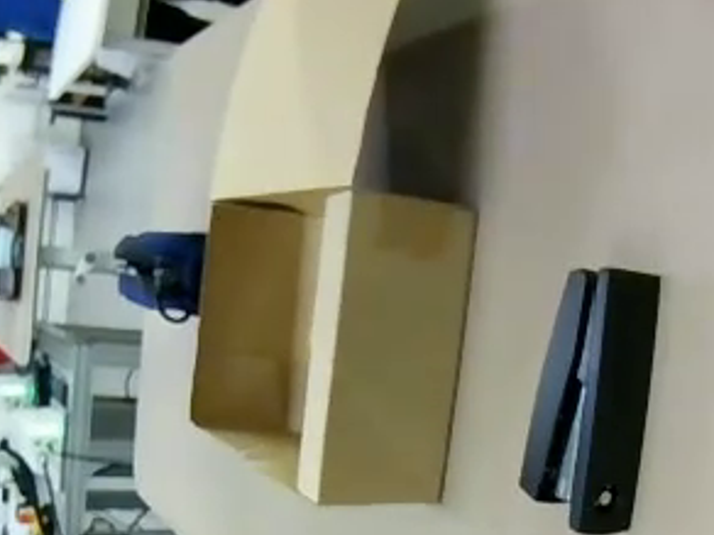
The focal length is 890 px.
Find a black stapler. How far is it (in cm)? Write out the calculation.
Location: (592, 389)
Opposite edges: (571, 526), (610, 270)
Size in the image = √((610 − 571)² + (526 − 270)²) = 259 px
True size ≈ 11.7 cm
Distance from the camera = focal length × true size ÷ size in the image = 890 × 11.7 ÷ 259 = 40.2 cm
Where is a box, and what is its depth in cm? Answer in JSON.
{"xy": [333, 299], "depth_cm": 49.3}
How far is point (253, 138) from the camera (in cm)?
63.0
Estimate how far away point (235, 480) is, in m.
0.864
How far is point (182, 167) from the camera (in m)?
1.063
